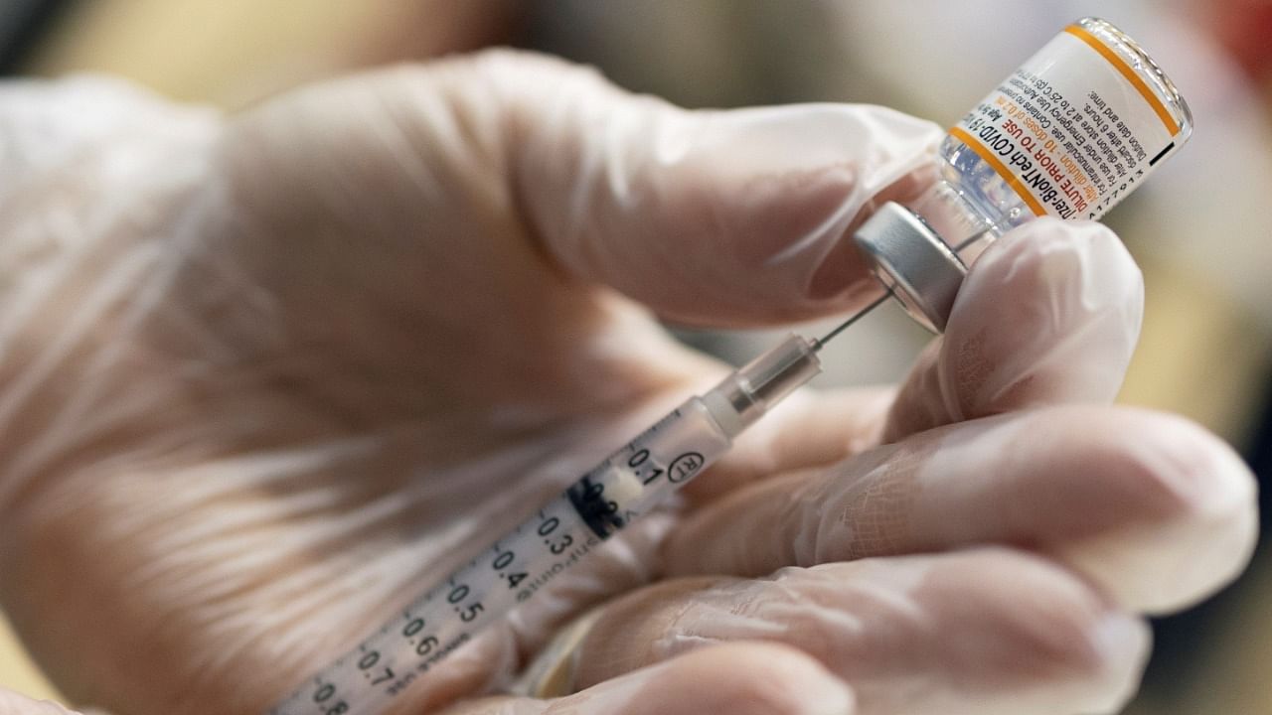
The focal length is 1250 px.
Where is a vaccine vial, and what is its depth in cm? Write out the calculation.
Pixel: (1031, 161)
Edge pixels: (880, 277), (1155, 64)
Size in pixels = √((1155 - 880)² + (277 - 64)²) = 348 px
Physical size ≈ 3.4 cm
Distance from the camera = focal length × physical size / size in pixels = 1250 × 3.4 / 348 = 12.2 cm
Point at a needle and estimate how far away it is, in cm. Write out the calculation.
Pixel: (849, 322)
Edge pixels: (813, 348), (890, 292)
Size in pixels = √((890 - 813)² + (348 - 292)²) = 95 px
Physical size ≈ 1.0 cm
Distance from the camera = focal length × physical size / size in pixels = 1250 × 1.0 / 95 = 13.2 cm
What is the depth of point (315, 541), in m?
0.169
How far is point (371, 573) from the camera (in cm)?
16.7
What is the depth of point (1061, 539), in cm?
10.8
